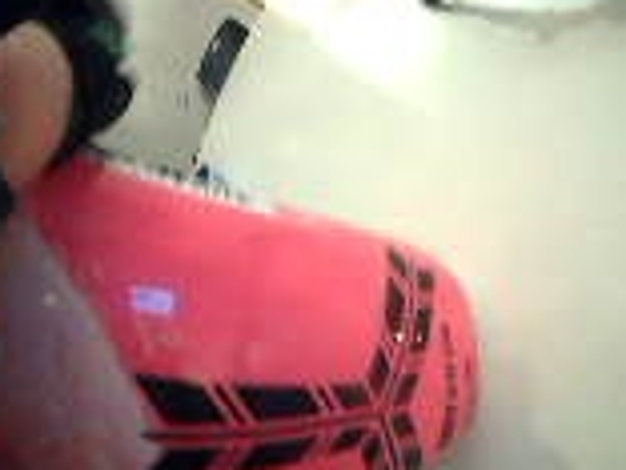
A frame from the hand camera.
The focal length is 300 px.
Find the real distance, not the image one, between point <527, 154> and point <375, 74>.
About 9.7 cm.

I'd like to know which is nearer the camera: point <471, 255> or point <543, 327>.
Point <543, 327>.

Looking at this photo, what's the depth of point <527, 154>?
About 6.2 cm.

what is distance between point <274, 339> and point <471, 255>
About 5.5 cm.

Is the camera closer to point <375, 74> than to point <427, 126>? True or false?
False.

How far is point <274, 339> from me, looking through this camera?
About 4.5 cm.

